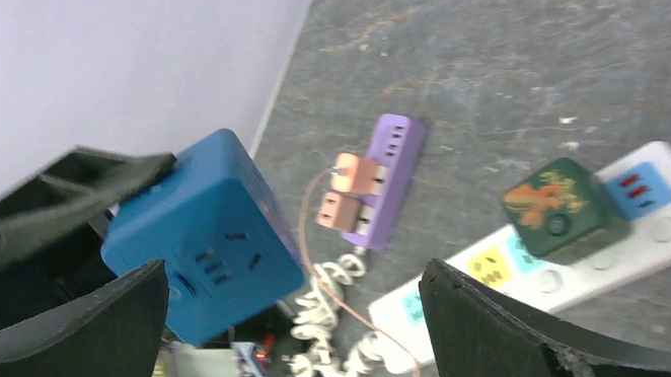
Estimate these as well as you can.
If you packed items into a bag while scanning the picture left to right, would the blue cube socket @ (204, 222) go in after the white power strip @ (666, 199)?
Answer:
no
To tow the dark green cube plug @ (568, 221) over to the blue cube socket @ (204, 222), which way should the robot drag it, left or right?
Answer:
left
